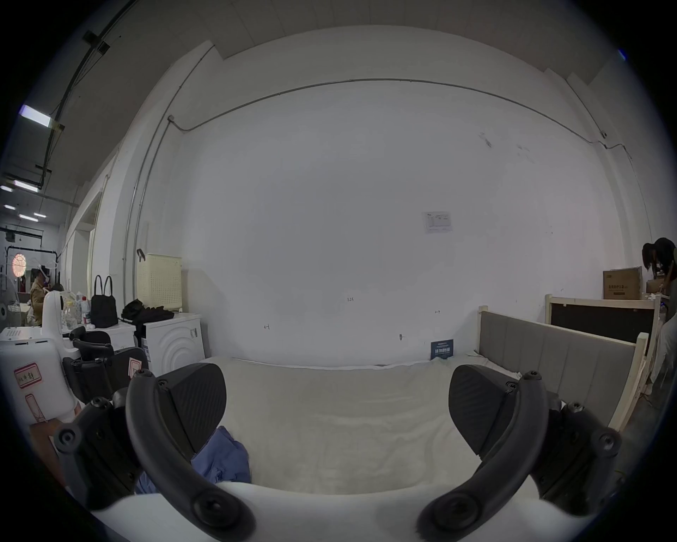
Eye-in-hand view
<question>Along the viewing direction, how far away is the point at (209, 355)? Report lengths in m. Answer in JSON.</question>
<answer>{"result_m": 1.49}</answer>
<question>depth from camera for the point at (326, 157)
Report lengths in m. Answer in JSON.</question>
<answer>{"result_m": 1.46}</answer>
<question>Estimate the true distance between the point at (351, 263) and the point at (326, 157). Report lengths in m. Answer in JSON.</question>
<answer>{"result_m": 0.90}</answer>
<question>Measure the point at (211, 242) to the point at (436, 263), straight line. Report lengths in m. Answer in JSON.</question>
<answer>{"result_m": 1.85}</answer>
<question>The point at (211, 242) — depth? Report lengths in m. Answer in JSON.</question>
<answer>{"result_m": 1.55}</answer>
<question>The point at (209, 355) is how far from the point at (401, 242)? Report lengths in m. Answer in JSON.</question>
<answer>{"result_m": 1.90}</answer>
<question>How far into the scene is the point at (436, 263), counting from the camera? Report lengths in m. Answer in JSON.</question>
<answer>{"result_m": 1.31}</answer>
